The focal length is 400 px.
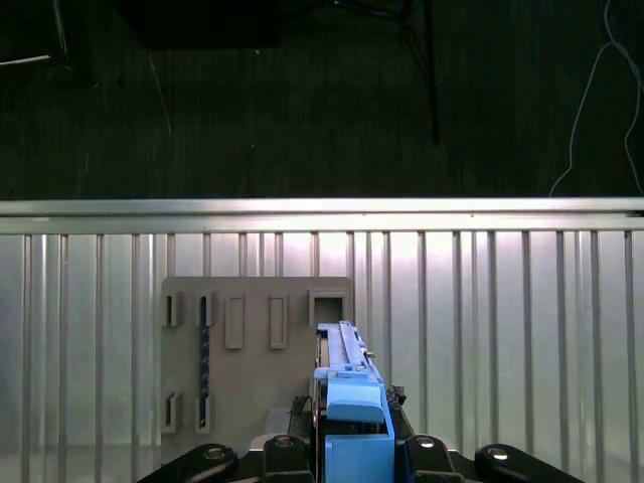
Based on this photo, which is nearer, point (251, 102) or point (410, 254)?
point (410, 254)

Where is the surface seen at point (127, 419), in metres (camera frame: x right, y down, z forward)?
(-0.213, 0.190, 0.432)

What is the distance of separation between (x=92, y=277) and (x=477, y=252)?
16.87 inches

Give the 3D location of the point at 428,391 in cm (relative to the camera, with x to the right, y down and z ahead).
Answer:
(11.7, 16.2, 44.0)

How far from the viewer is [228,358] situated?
0.425 m

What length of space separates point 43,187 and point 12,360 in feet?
3.336

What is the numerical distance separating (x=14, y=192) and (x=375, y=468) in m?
1.507

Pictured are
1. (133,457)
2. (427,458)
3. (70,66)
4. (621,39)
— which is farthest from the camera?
(621,39)

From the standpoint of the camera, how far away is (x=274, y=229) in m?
0.441

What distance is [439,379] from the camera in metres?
0.440

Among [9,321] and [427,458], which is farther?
[9,321]

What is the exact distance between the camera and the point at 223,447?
10.4 cm

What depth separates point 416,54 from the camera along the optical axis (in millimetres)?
1264

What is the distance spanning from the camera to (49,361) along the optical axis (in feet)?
1.415

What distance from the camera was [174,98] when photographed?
1.247m

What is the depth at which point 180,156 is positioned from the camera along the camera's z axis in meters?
1.243

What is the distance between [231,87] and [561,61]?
42.26 inches

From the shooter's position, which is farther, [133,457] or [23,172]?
[23,172]

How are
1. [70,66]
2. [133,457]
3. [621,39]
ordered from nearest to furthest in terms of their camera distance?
[133,457] → [70,66] → [621,39]

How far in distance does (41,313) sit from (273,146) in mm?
915

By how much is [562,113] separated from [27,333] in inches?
58.57

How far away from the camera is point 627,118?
1283 mm

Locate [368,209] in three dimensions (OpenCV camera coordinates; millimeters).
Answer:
(52, -40, 444)
